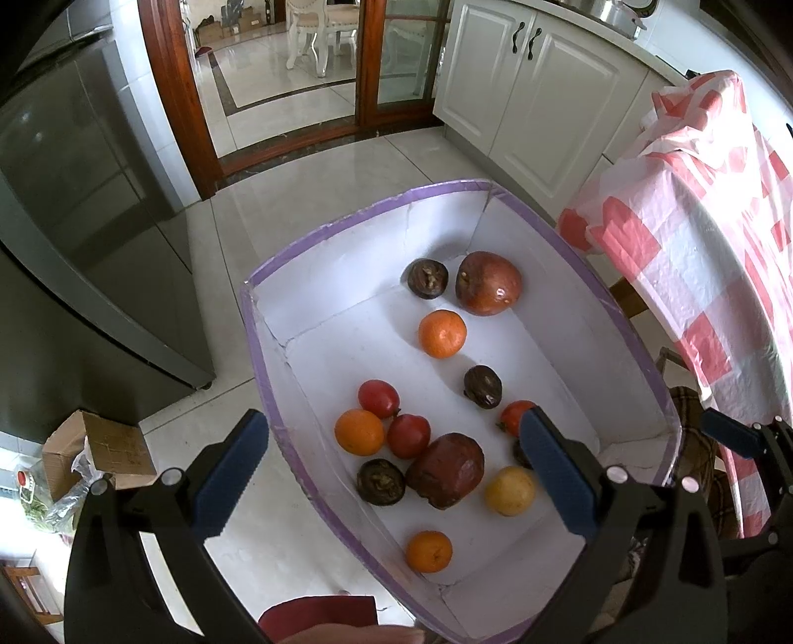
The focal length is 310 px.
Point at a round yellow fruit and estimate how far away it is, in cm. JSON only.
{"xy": [510, 493], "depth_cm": 22.7}
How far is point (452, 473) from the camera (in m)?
0.218
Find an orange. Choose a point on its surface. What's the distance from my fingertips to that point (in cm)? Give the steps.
Where the fingertips would meet: pixel (394, 405), depth ~ 13.1 cm
Orange: pixel (441, 332), depth ~ 28.6 cm
Forward = object depth - fingertip depth = 28.6 - 13.1 = 15.5 cm
Right of the fingertips ~ 4.4 cm
Down from the fingertips ~ -2.9 cm
Distance = sqrt(forward**2 + right**2 + down**2) = sqrt(15.5**2 + 4.4**2 + (-2.9)**2) = 16.4 cm
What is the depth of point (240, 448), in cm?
8.4
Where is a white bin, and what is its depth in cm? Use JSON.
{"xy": [331, 320], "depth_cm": 31.6}
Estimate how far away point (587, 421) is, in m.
0.292
